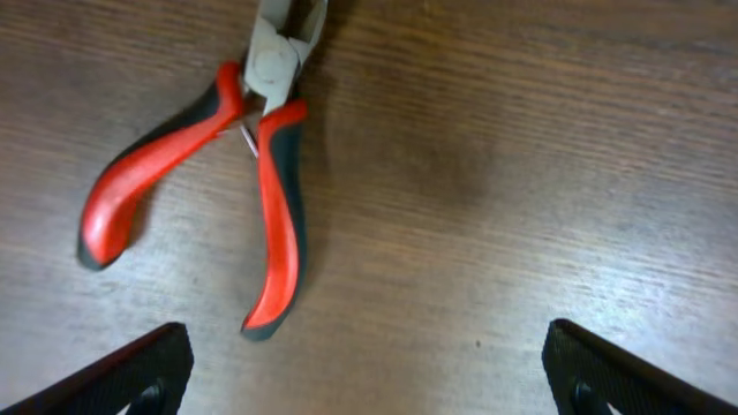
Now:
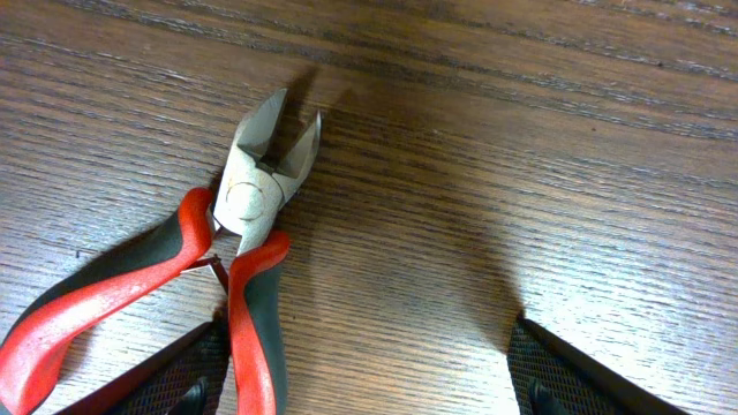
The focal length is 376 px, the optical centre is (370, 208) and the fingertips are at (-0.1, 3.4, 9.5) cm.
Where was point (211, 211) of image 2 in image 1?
[241, 76]
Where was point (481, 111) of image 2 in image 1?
out of view
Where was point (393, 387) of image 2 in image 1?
[398, 251]
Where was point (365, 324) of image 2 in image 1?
[372, 191]
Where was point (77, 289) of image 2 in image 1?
[142, 147]
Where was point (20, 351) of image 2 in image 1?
[101, 202]
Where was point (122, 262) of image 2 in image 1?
[174, 124]
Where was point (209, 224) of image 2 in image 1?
[240, 88]
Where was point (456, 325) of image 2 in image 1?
[450, 191]
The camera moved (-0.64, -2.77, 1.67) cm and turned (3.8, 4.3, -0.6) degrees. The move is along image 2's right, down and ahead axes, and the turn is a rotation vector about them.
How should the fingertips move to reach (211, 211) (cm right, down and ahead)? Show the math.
Match in image 1: (241, 76)
Lens distortion: small
With the camera's turn undone = (241, 76) rotated by (-3.8, -4.3, 0.6) degrees = (213, 99)
Parallax in y = 99 - 211 = -112 px
Pixels from centre = 99 - 208 = -109 px
Depth = (focal length · move down - pixels from centre · move ahead) / parallax = (376 · (-2.77) - (-109) · 1.67) / (-112) = (-1041.52 - (-182.03)) / (-112) = -859.49 / (-112) = 7.7 cm
Right of the camera = (x - centre x) · depth / focal length = (211 - 370) · 7.7 / 376 = -3.3 cm
Down from the camera = (y - centre y) · depth / focal length = (211 - 208) · 7.7 / 376 = 0.1 cm
Offset = (right, down, depth) - fingertips = (-3.3, 0.1, 7.7) - (-0.1, 3.4, 9.5) = (-3.2, -3.3, -1.8) cm
Between the fingers? no
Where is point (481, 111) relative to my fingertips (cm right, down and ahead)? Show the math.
Match in image 1: out of view, so can't triangulate
Estimated depth ≈ 7.8 cm
Right of the camera = (x - centre x) · depth / focal length = (481 - 370) · 7.8 / 376 = 2.3 cm
Down from the camera = (y - centre y) · depth / focal length = (111 - 208) · 7.8 / 376 = -2.0 cm
Offset = (right, down, depth) - fingertips = (2.3, -2.0, 7.8) - (-0.1, 3.4, 9.5) = (2.4, -5.4, -1.7) cm
Between the fingers? no
